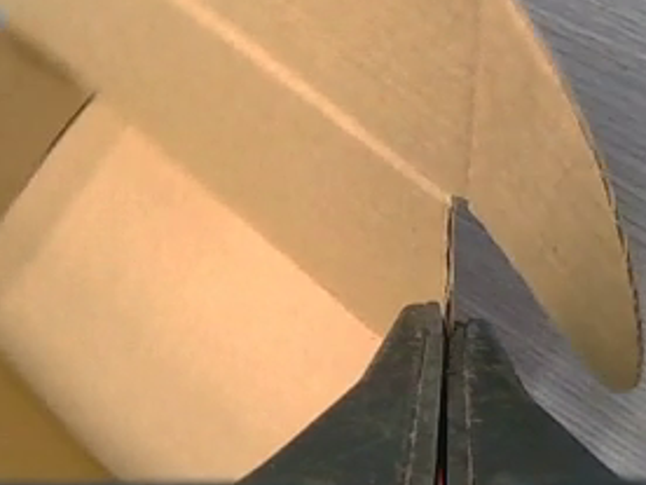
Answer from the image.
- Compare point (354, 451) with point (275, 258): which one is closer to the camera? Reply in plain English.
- That would be point (354, 451).
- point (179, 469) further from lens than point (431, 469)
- Yes
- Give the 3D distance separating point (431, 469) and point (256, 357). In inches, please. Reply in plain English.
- Roughly 8.0 in.
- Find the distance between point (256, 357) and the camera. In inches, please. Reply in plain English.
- The depth is 11.3 in.
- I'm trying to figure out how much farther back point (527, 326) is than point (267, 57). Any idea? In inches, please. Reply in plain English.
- 3.8 in farther.
